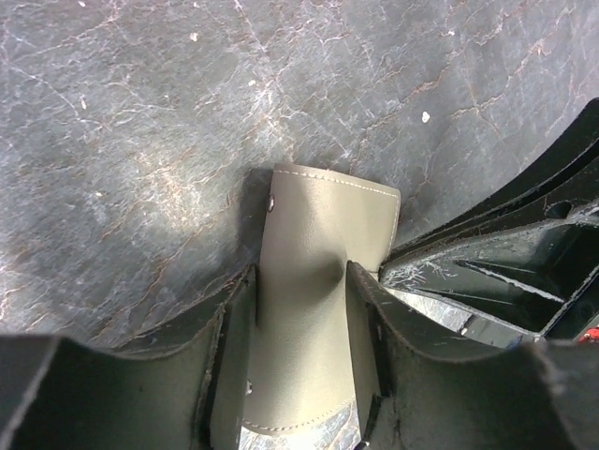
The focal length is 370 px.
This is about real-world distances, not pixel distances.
Length of the straight line joining pixel (119,194) and pixel (223,32)?
2.8 in

Is the separation between pixel (238,240) and the camera under 10 in?
yes

What is the true 3D distance from pixel (557,68) to pixel (358,331)?
12.9 in

depth from camera for pixel (294,416)
5.8 in

